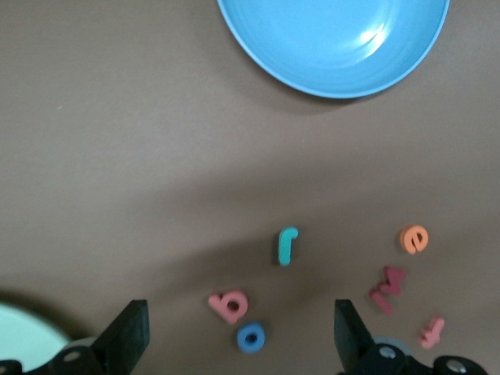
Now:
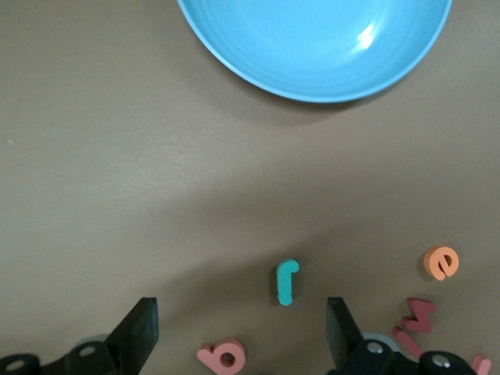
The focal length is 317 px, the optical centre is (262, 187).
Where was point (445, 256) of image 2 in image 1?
[418, 234]
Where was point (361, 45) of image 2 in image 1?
[365, 51]
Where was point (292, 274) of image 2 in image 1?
[292, 239]
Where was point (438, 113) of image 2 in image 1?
[424, 114]
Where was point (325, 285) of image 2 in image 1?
[318, 250]
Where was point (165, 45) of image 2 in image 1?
[199, 35]
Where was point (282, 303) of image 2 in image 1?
[281, 263]
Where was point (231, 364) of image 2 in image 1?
[236, 311]
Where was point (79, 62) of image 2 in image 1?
[123, 42]
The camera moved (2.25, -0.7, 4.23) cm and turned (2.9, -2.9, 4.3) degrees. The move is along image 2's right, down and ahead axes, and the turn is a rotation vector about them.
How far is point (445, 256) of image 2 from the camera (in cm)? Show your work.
Same point in image 1: (418, 234)
Lens distortion: small
With the camera's turn undone = (418, 234) rotated by (-2.9, 2.9, -4.3) degrees = (444, 239)
Disparity in y = 239 - 256 = -17 px
Pixels from centre = 239 - 187 = 52 px
Depth = (focal length * move down - pixels from centre * move ahead) / disparity = (317 * (-0.7) - 52 * 4.23) / (-17) = (-221.9 - 219.96) / (-17) = -441.86 / (-17) = 26.0 cm
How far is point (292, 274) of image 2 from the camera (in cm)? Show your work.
Same point in image 1: (292, 239)
Lens distortion: small
With the camera's turn undone = (292, 239) rotated by (-2.9, 2.9, -4.3) degrees = (313, 253)
Disparity in x = 313 - 292 = 21 px
Pixels from centre = 313 - 262 = 51 px
Depth = (focal length * move right - pixels from centre * move ahead) / disparity = (317 * 2.25 - 51 * 4.23) / 21 = (713.25 - 215.73) / 21 = 497.52 / 21 = 23.7 cm
